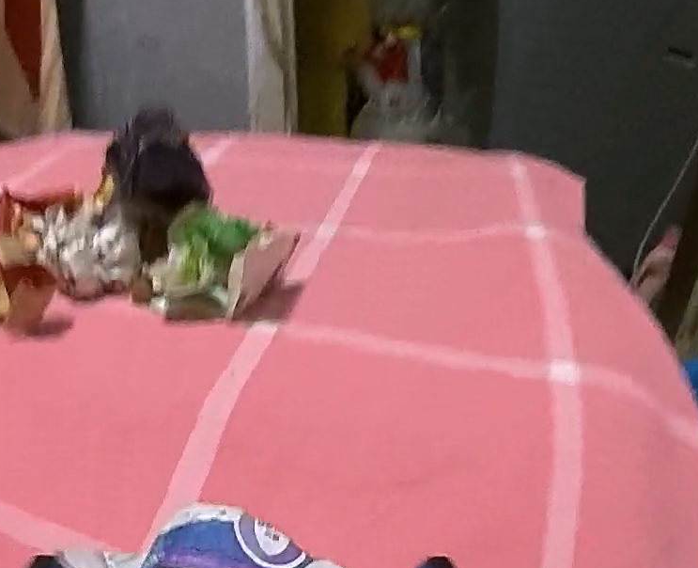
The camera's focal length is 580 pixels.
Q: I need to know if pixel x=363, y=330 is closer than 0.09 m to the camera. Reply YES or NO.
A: NO
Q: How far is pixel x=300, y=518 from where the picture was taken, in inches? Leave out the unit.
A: 5.4
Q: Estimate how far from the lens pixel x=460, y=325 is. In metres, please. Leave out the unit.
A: 0.212
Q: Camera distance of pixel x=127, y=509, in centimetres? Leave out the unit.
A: 13.6
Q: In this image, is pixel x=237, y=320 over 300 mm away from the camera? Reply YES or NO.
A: NO
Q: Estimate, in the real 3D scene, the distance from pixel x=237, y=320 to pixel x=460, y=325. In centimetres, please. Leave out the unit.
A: 8.2
